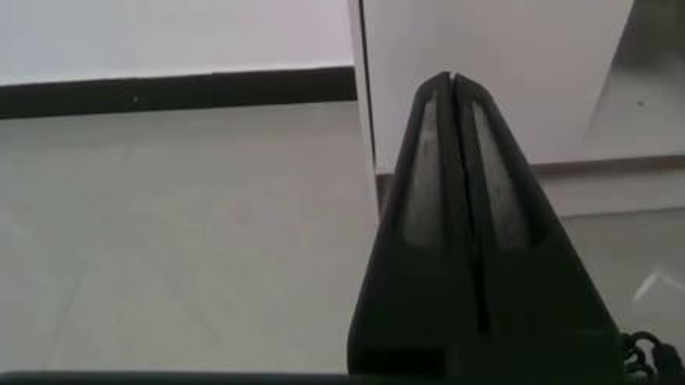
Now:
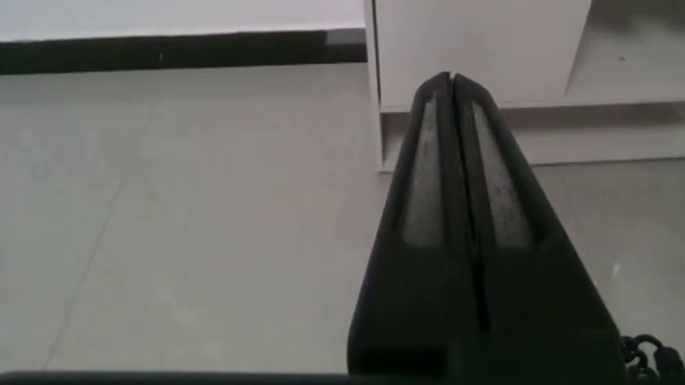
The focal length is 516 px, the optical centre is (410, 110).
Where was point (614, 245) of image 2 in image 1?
[636, 313]
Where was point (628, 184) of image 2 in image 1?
[648, 240]
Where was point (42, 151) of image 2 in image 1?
[3, 212]
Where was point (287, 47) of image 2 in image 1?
[273, 87]
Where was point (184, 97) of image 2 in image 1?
[162, 144]
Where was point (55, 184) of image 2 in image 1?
[16, 251]
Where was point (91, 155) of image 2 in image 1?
[57, 215]
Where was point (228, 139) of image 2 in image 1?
[209, 194]
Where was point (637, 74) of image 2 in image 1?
[658, 122]
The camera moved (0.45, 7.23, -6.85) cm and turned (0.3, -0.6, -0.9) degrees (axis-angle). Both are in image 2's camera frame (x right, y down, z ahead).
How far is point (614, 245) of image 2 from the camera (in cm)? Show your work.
Same point in image 1: (636, 313)
Lens distortion: small
With the camera's turn undone = (636, 313) rotated by (-0.3, 0.6, 0.9) degrees = (640, 321)
Parallax in y = 321 − 245 = 76 px
Pixels from centre = 321 − 110 = 211 px
Depth = (focal length × move down − pixels from centre × move ahead) ÷ parallax = (516 × 7.23 − 211 × (-6.85)) ÷ 76 = (3730.68 − (-1445.35)) ÷ 76 = 5176.03 ÷ 76 = 68.1 cm
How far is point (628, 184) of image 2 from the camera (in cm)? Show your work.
Same point in image 1: (648, 240)
Lens distortion: small
With the camera's turn undone = (648, 240) rotated by (-0.3, 0.6, 0.9) degrees = (653, 247)
Parallax in y = 247 − 184 = 63 px
Pixels from centre = 247 − 110 = 137 px
Depth = (focal length × move down − pixels from centre × move ahead) ÷ parallax = (516 × 7.23 − 137 × (-6.85)) ÷ 63 = (3730.68 − (-938.45)) ÷ 63 = 4669.13 ÷ 63 = 74.1 cm
